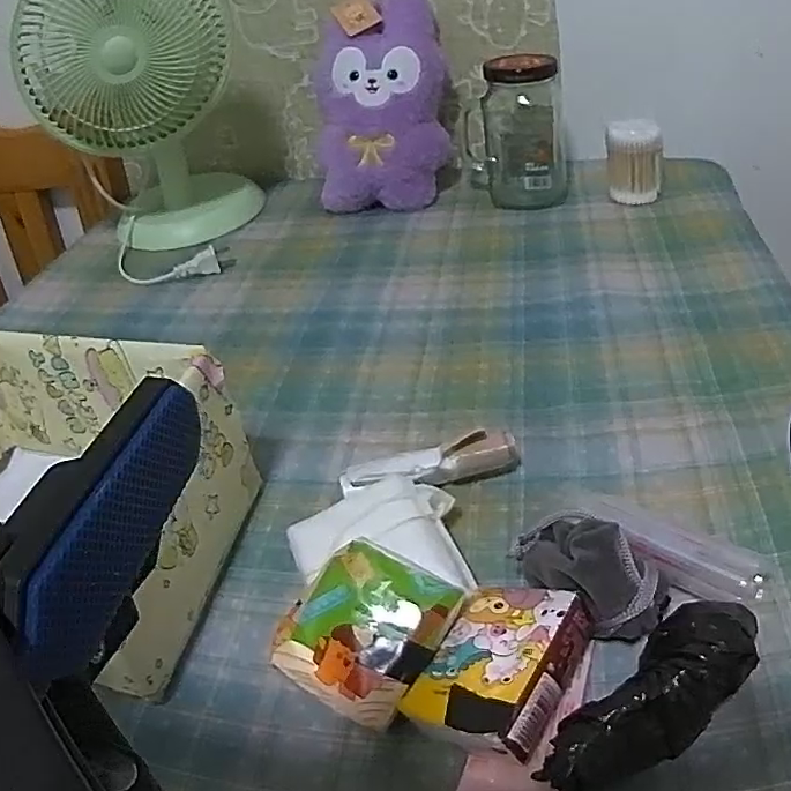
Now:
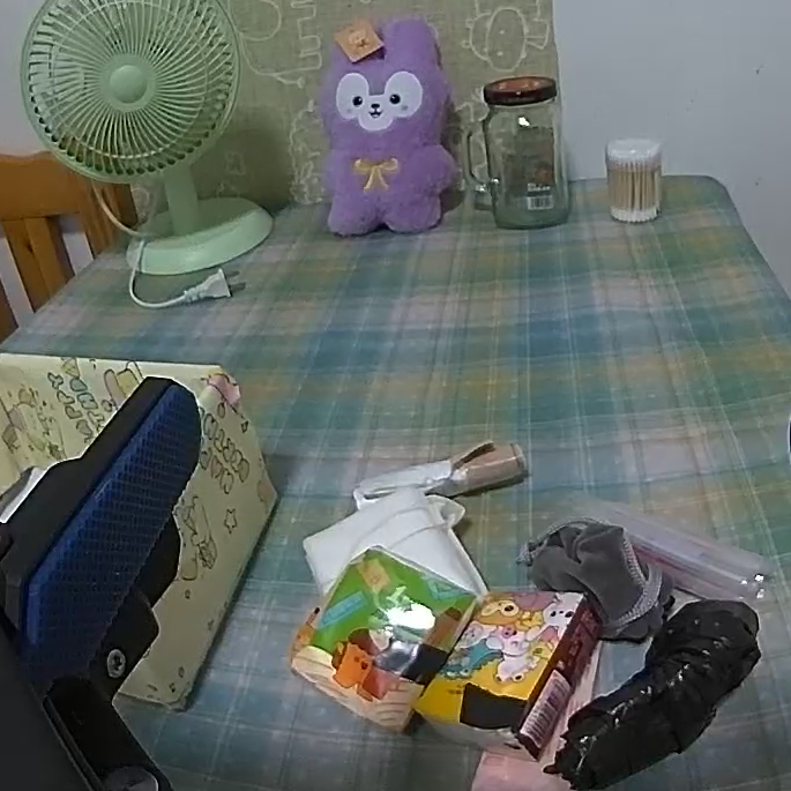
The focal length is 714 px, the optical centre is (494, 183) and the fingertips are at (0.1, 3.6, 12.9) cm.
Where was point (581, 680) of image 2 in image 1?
[572, 682]
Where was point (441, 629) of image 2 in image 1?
[427, 626]
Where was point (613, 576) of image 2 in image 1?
[607, 574]
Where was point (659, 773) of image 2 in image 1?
[650, 779]
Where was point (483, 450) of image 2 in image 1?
[474, 438]
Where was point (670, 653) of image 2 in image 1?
[665, 656]
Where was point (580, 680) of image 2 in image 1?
[571, 682]
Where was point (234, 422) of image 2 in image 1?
[218, 404]
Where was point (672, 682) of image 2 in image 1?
[667, 688]
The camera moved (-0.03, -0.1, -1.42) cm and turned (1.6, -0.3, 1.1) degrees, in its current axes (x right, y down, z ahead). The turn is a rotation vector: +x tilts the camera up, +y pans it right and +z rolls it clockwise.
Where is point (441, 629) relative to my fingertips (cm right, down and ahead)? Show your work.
Same point in image 1: (427, 626)
Lens distortion: too large to triangulate
Depth by eye ≈ 25.1 cm
Right of the camera ≈ -2.2 cm
Down from the camera ≈ 18.3 cm
Offset = (right, down, depth) - fingertips = (-2.2, 18.3, 25.1) - (0.1, 3.6, 12.9) = (-2.3, 14.7, 12.2) cm
Is that point where the fingertips would close? no
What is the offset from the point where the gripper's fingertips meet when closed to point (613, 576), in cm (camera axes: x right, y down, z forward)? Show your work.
Same point in image 1: (607, 574)
Lens distortion: too large to triangulate
Depth by eye ≈ 25.6 cm
Right of the camera ≈ 4.9 cm
Down from the camera ≈ 16.0 cm
Offset = (right, down, depth) - fingertips = (4.9, 16.0, 25.6) - (0.1, 3.6, 12.9) = (4.8, 12.4, 12.7) cm
Is that point where the fingertips would close? no
